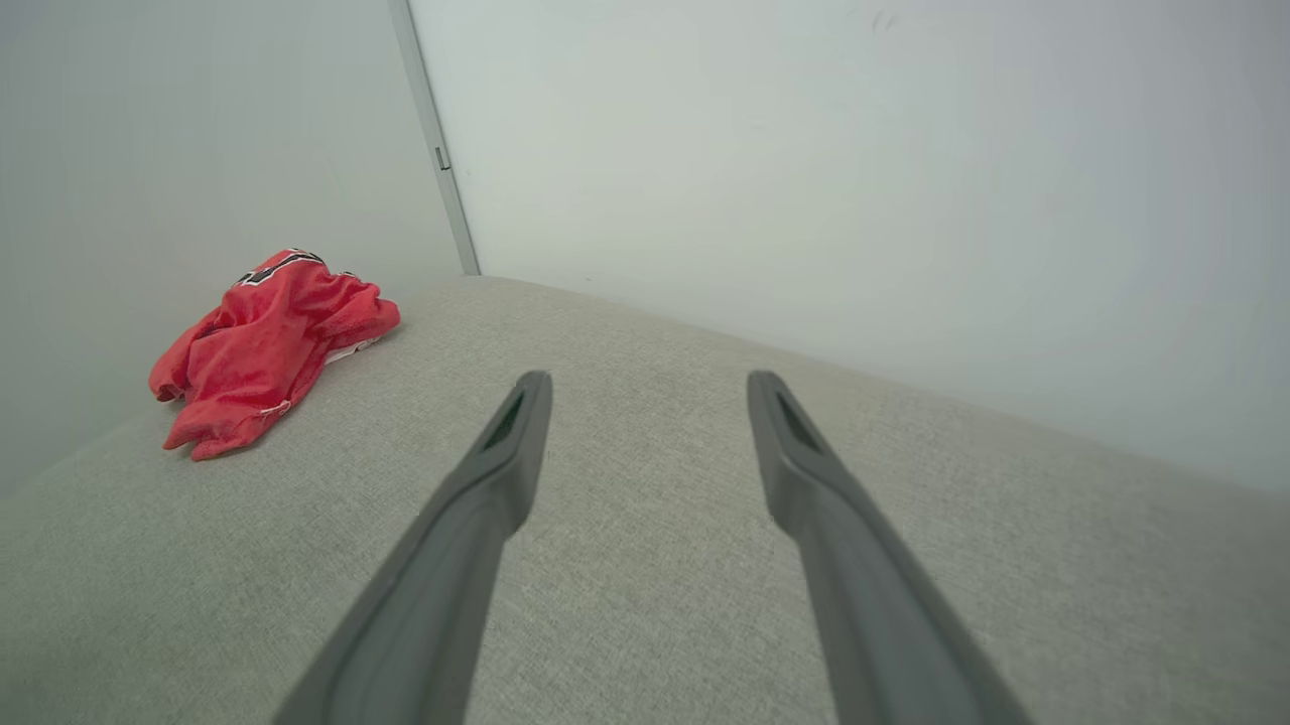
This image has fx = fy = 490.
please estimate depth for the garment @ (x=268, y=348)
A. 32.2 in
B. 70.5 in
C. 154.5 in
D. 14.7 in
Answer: D
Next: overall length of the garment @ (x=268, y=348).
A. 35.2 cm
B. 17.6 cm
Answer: B
